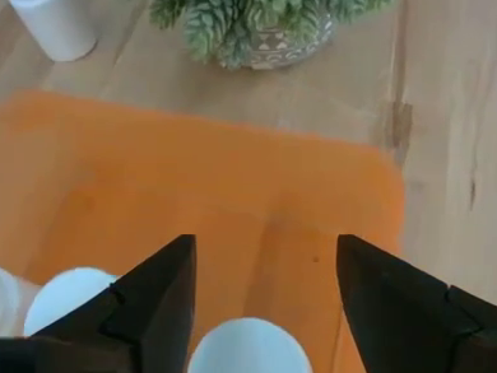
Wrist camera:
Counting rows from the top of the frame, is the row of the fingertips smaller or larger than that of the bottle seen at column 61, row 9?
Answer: The row number is larger for the fingertips.
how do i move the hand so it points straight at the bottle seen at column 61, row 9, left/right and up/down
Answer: Translate 12.3 centimeters left and 7.0 centimeters up.
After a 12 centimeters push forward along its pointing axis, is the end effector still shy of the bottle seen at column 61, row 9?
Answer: Yes
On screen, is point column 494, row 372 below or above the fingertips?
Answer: Point column 494, row 372 appears below the fingertips in the shot.
